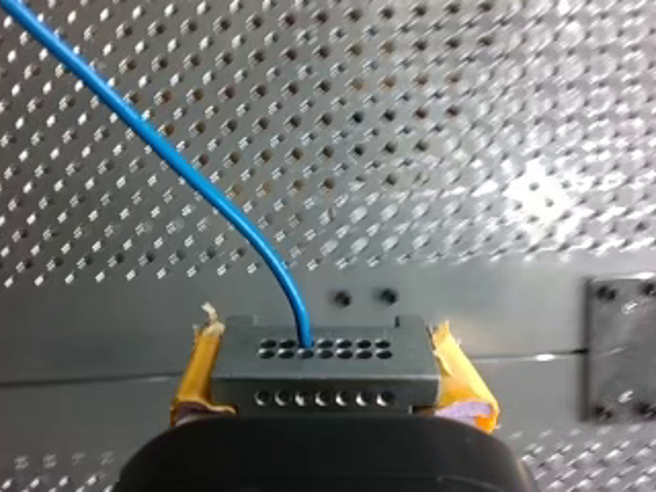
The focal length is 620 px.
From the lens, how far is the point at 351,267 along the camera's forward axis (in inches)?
15.89

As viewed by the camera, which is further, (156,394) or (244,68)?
(156,394)

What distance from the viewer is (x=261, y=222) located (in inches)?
15.78

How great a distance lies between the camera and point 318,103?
38.9 centimetres

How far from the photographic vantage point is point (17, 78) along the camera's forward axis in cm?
38.3

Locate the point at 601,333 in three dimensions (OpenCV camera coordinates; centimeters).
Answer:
(17.9, 5.7, 40.9)

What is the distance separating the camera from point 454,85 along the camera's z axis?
389 mm

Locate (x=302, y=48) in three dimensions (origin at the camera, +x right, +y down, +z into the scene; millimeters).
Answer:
(-16, -122, 384)

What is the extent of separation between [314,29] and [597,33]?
0.17 m

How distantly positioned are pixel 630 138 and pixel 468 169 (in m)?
0.10

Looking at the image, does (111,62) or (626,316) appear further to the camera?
(626,316)

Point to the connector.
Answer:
(326, 372)

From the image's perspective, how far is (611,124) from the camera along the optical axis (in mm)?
394

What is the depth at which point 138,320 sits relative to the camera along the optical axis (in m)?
0.41

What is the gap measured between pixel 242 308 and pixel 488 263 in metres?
0.16

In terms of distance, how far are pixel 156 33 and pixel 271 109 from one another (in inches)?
3.25

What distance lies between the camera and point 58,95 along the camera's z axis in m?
0.38
